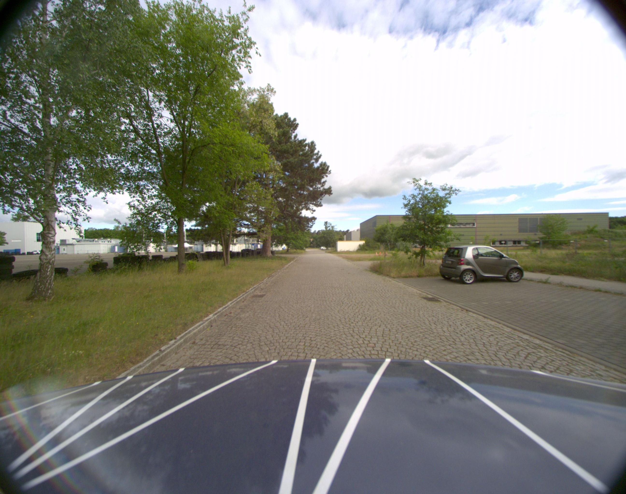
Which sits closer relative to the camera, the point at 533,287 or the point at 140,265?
the point at 533,287

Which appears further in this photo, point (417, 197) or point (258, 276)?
point (417, 197)

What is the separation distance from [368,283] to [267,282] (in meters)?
4.69

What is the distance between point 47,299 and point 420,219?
46.9ft

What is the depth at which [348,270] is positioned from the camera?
1544cm

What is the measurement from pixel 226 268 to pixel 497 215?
257 feet

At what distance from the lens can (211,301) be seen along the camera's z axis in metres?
6.03

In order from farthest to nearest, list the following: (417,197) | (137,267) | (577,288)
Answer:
(417,197) > (137,267) > (577,288)

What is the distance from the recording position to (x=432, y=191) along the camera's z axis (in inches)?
501

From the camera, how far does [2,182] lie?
537 centimetres

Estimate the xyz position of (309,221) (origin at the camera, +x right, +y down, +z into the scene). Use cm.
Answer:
(-56, -364, 2887)

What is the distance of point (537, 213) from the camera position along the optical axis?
63.9 m

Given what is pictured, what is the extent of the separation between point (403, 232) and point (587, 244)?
5913cm

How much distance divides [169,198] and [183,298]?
5251 millimetres

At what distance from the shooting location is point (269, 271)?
13474 millimetres

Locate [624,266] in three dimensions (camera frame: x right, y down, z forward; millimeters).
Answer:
(13154, 704, 9320)

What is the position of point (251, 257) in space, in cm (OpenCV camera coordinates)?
(-800, 101, 2785)

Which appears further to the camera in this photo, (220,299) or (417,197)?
(417,197)

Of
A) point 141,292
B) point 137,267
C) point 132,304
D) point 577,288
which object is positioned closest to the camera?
point 132,304

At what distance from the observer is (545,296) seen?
706 cm

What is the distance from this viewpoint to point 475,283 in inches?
346

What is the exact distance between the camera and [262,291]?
898cm

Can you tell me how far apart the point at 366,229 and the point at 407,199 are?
66.1 m
